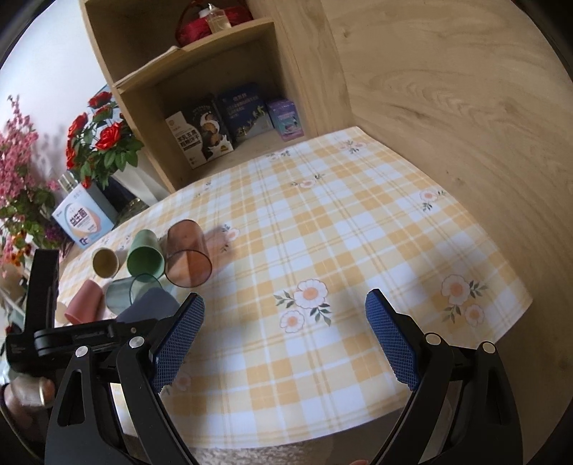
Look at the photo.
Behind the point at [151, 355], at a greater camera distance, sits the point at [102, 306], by 27.9 cm.
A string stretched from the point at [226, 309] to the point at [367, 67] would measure 50.3 cm.
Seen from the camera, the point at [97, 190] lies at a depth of 61.3 cm.
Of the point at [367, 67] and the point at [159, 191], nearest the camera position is the point at [367, 67].
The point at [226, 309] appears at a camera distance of 26.4 cm.
